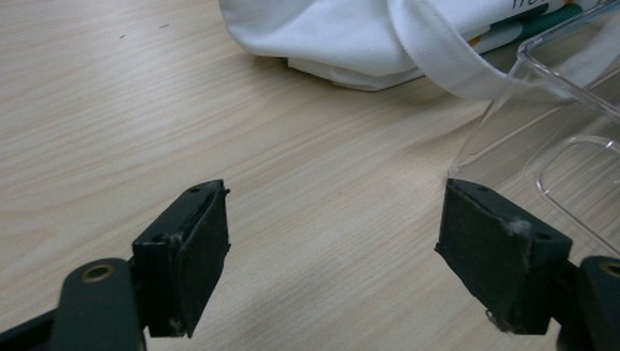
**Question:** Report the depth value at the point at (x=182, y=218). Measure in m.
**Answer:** 0.074

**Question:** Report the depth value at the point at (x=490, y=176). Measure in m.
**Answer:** 0.154

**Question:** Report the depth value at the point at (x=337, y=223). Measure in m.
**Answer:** 0.161

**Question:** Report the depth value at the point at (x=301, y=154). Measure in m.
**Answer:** 0.187

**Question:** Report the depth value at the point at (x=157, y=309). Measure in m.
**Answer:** 0.068

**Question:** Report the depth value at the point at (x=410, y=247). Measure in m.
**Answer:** 0.155

